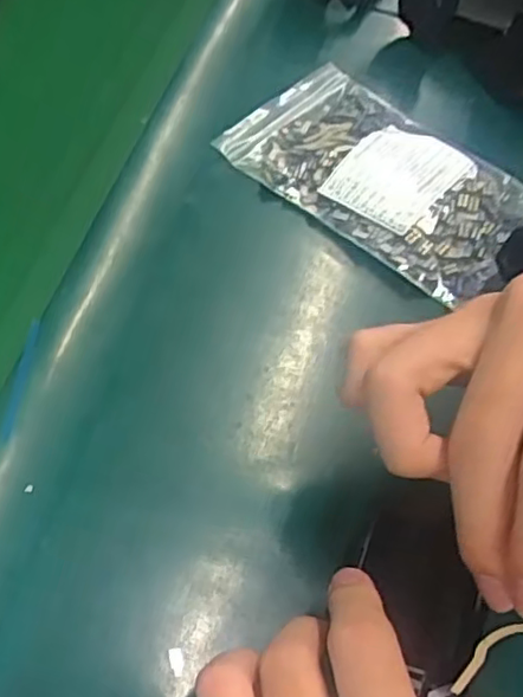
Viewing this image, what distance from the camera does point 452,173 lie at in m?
0.389

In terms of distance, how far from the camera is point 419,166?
1.269 feet

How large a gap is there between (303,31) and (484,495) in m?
0.350

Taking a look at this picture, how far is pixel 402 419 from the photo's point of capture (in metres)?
0.222

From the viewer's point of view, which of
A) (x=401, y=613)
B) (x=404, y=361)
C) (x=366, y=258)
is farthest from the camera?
(x=366, y=258)

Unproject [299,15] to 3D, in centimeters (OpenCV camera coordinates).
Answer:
(1.5, -18.9, 47.5)

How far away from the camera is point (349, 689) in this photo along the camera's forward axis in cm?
17.3

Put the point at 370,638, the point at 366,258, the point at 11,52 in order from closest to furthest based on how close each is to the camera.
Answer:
the point at 370,638
the point at 366,258
the point at 11,52

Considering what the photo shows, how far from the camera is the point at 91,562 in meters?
0.247

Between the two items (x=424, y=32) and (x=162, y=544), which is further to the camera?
(x=424, y=32)

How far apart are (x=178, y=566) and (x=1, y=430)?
0.097 meters

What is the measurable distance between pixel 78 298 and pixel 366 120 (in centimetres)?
19.2

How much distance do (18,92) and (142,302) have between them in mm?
179

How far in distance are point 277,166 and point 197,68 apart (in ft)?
0.277

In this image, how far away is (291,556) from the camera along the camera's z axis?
0.262 meters

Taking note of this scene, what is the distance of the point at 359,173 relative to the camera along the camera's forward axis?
0.375 metres

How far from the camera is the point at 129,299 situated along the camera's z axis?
12.78 inches

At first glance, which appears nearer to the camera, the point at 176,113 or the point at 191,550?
the point at 191,550

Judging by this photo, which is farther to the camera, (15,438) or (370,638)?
(15,438)

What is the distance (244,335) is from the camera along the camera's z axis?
13.05 inches

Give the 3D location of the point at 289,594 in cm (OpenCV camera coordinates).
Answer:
(1.2, 9.7, 25.3)

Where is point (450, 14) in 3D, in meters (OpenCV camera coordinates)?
(0.096, -0.173, 0.455)

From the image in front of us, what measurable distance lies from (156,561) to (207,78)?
0.284 metres
